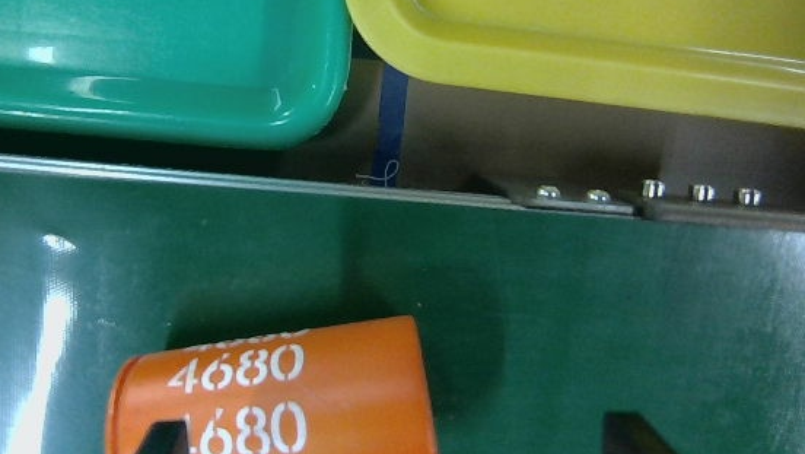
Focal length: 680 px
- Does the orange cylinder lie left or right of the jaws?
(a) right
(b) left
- b
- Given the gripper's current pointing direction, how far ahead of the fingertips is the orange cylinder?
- 0.006 meters.
